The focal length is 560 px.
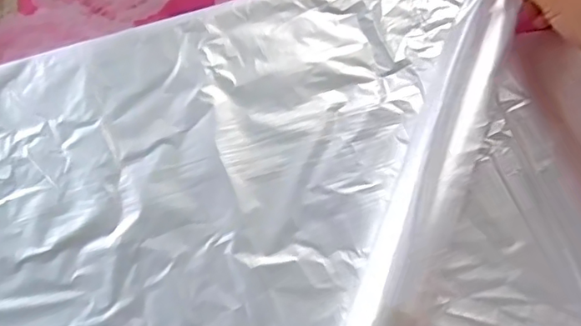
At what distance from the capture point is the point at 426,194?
340 millimetres

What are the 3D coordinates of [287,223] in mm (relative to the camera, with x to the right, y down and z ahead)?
(-2, 38, 368)

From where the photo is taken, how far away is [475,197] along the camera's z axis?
369 millimetres

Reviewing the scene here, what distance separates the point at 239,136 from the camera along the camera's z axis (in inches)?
15.15

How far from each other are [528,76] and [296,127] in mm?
168

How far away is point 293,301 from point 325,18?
0.202 meters

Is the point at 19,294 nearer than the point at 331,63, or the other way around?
the point at 19,294

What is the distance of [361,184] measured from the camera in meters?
0.375

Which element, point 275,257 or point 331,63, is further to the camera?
point 331,63

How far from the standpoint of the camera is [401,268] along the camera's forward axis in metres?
0.325

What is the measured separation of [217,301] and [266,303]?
1.18 inches

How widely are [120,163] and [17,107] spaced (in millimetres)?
87

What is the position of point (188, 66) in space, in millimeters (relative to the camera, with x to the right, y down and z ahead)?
(-73, -69, 398)

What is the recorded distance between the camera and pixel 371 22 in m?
0.409

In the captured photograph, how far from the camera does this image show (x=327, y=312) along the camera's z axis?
35.0 cm

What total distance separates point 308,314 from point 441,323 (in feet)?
0.263

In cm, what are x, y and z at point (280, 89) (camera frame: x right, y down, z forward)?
(-0.7, -5.2, 39.5)

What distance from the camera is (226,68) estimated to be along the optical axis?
0.399 meters

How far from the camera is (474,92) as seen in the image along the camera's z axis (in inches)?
14.09

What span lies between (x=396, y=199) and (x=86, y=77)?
0.232 meters
